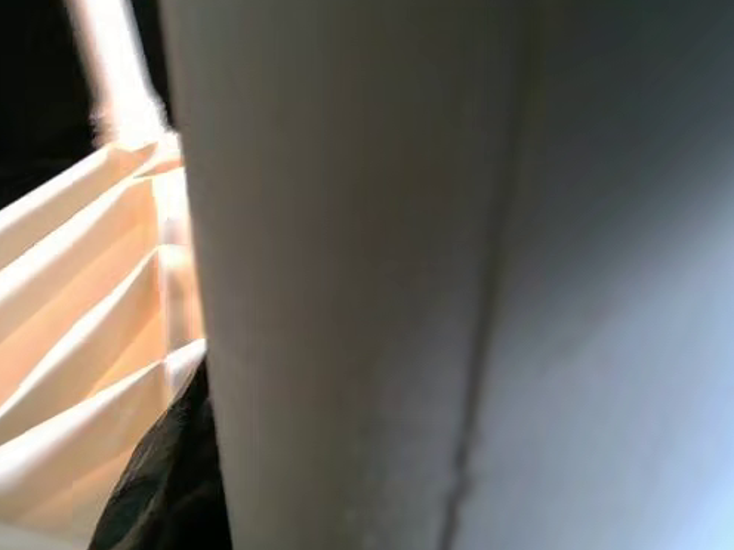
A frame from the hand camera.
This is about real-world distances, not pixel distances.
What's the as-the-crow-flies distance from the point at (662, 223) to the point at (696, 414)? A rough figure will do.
The segment joining the point at (662, 223) and the point at (696, 414) has a length of 0.02 m.
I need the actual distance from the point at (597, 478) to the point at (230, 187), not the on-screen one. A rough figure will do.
Measured in 3D, the distance from the point at (597, 478) to the point at (230, 187) is 0.05 m.
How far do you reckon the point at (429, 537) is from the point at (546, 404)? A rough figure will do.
Taking depth into account, the point at (429, 537) and the point at (546, 404) are 0.02 m apart.
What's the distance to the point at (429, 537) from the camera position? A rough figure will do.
In camera coordinates, the point at (429, 537) has a depth of 0.06 m.
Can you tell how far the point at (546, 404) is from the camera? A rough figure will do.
The range from the camera to the point at (546, 404) is 0.05 m.
